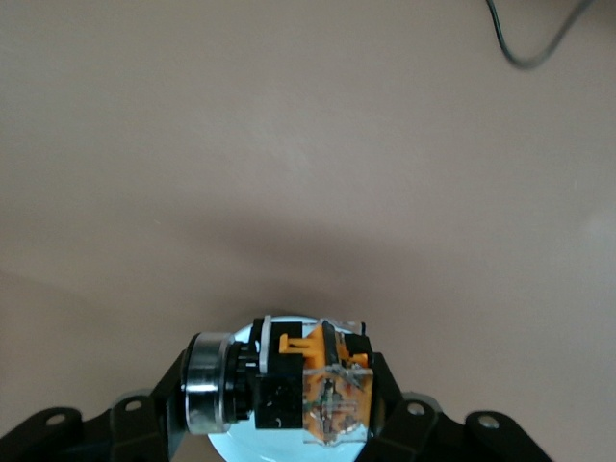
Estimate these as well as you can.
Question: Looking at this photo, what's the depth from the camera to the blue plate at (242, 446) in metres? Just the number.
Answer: 0.395

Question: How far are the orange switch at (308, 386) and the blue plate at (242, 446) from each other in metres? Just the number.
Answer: 0.334

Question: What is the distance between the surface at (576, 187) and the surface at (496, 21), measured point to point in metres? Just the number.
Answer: 0.185

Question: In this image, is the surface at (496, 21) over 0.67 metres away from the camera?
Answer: nope

